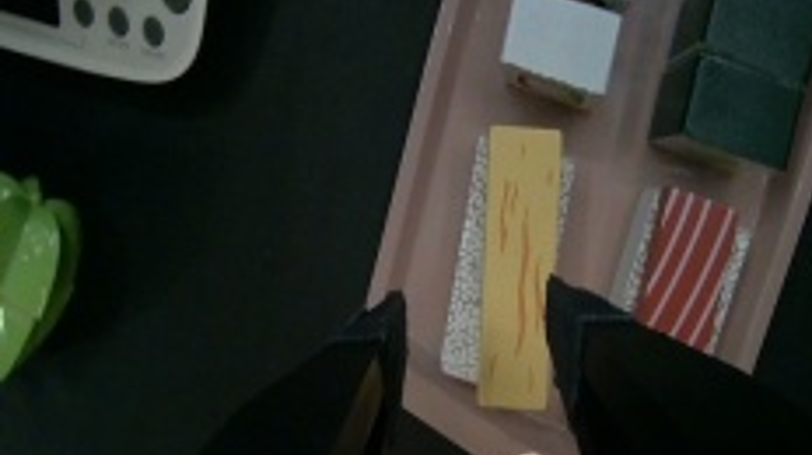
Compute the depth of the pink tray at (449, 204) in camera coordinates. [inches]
roughly 9.0 in
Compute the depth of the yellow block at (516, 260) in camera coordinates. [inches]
roughly 7.8 in
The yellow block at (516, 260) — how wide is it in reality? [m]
roughly 0.024 m
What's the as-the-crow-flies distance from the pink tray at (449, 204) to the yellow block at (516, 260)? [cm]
roughly 4.2 cm
